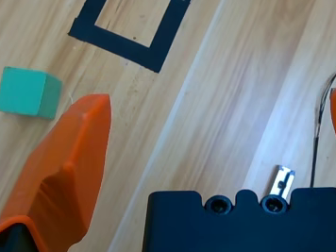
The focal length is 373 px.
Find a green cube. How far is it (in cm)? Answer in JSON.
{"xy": [27, 92], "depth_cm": 33.0}
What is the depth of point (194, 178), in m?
0.355
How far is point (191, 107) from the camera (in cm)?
36.8
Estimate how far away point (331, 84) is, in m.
0.373
